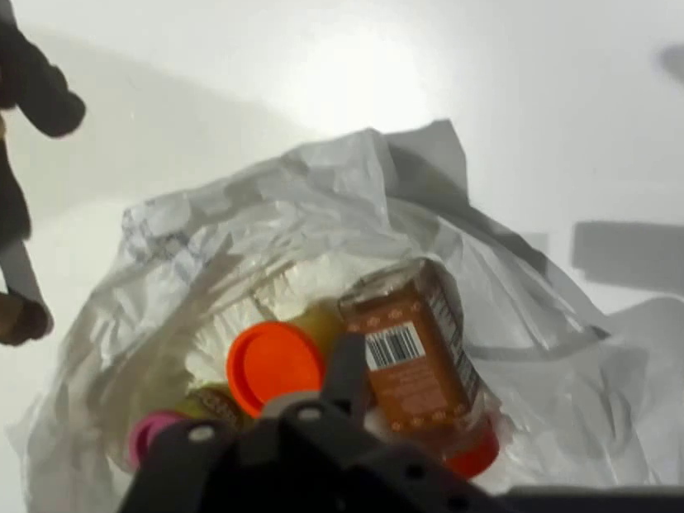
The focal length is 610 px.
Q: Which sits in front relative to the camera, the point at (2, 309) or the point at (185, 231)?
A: The point at (185, 231) sits closer.
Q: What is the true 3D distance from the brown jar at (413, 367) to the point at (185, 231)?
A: Straight line: 4.8 inches.
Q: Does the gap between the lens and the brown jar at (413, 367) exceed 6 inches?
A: yes
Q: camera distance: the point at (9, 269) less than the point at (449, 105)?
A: no
